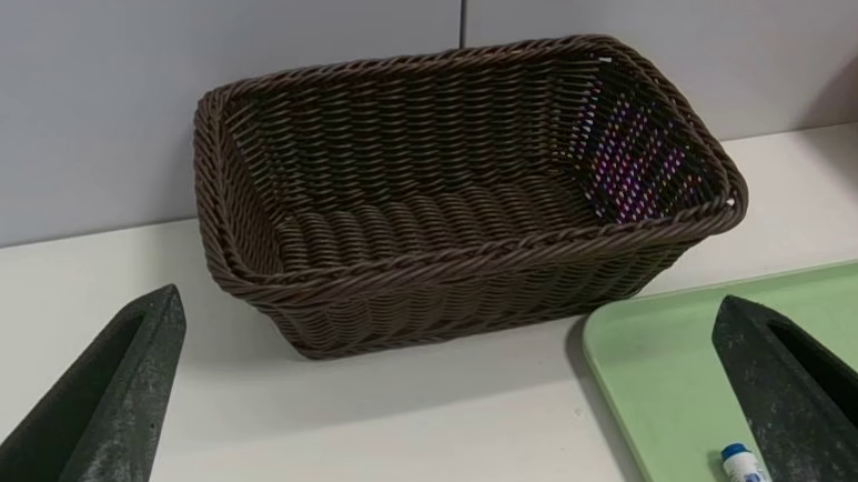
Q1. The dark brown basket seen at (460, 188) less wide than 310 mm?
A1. yes

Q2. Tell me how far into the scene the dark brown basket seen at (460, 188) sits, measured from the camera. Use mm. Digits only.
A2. 539

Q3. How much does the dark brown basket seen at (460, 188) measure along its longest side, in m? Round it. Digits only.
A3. 0.30

